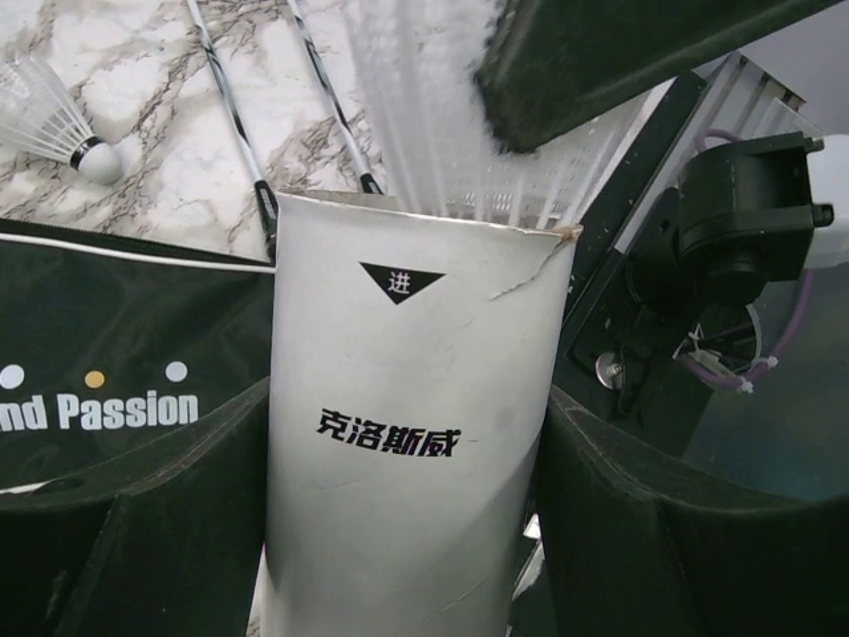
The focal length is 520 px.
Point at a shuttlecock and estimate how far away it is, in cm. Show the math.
Location: (43, 122)
Edge pixels: (21, 149), (76, 106)
Apparent size = √((76 - 21)² + (149 - 106)²) = 70 px
Real size ≈ 4.4 cm
Distance = focal length · real size / apparent size = 520 · 4.4 / 70 = 32.7 cm
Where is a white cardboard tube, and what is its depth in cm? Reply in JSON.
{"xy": [390, 543], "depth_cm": 9.6}
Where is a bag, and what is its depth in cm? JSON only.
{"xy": [130, 337], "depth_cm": 27.2}
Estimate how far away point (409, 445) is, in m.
0.092
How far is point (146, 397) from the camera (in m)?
0.275
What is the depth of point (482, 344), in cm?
8.9
